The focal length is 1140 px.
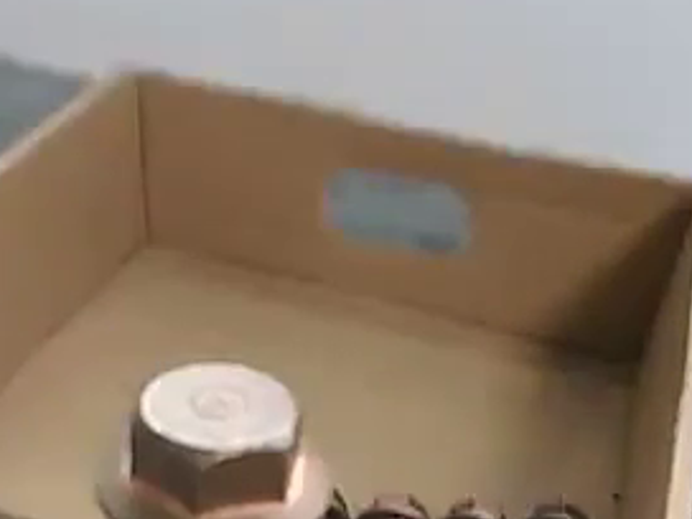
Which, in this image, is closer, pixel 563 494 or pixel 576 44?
pixel 563 494

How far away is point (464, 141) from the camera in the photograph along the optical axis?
0.341m

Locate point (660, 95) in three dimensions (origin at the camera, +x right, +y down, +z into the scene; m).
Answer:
(0.117, -0.060, 0.436)

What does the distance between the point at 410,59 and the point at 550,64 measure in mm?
55

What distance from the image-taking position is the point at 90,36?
50.5 cm

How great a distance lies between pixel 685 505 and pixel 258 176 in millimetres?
190

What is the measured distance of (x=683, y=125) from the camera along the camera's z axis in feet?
1.437

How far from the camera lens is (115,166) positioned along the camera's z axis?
1.183 feet

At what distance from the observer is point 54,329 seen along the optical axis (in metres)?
0.342

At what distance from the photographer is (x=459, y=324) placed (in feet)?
1.215

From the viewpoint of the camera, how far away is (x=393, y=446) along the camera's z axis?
1.053 feet

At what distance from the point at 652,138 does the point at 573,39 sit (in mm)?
48

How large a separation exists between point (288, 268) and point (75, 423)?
96 mm

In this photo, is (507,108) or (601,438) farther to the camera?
(507,108)

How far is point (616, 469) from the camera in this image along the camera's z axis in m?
0.319

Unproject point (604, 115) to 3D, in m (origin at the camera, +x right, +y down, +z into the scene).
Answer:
(0.099, -0.054, 0.446)

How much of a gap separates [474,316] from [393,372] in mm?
35

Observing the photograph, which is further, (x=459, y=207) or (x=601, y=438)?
(x=459, y=207)

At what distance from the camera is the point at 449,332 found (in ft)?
1.209

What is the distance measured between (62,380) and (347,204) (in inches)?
6.36

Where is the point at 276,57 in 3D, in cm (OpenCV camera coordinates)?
(-2.9, -8.2, 48.1)
